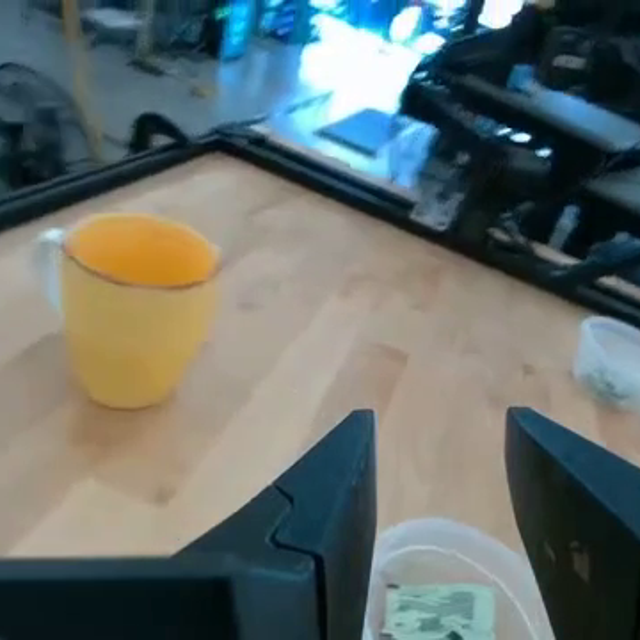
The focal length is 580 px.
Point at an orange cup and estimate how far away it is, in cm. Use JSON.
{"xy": [139, 310], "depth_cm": 30.7}
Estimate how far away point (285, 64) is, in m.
4.954
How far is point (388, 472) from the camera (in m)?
0.395
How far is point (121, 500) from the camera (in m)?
0.310
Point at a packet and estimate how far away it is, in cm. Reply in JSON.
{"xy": [436, 612], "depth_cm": 28.3}
